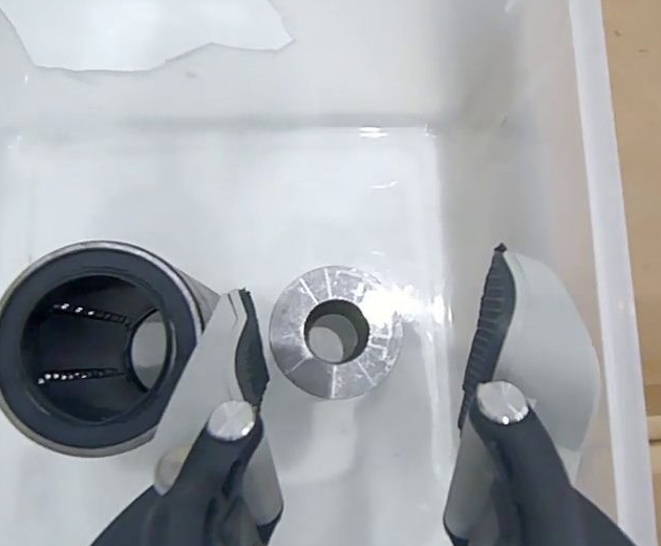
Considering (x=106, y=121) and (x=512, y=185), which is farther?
(x=106, y=121)

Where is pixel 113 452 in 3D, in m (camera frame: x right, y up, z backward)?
(-0.052, -0.043, -0.124)

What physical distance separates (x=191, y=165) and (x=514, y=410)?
0.162 m

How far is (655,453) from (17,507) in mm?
210

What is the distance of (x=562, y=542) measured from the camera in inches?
2.49

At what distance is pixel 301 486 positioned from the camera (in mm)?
185

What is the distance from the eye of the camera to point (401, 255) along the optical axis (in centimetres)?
19.8

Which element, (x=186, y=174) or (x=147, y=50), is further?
(x=186, y=174)

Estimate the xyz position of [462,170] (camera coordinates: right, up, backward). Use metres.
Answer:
(0.051, 0.040, -0.194)

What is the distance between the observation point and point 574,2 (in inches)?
4.35

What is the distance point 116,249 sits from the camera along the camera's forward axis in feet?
0.423

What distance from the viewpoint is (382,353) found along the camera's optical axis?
0.142 meters

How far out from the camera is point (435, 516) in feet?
0.600

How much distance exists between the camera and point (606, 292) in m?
0.099

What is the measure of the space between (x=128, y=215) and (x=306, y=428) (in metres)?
0.106

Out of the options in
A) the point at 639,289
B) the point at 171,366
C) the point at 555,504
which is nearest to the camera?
the point at 555,504

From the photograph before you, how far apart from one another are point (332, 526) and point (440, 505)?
0.041 meters
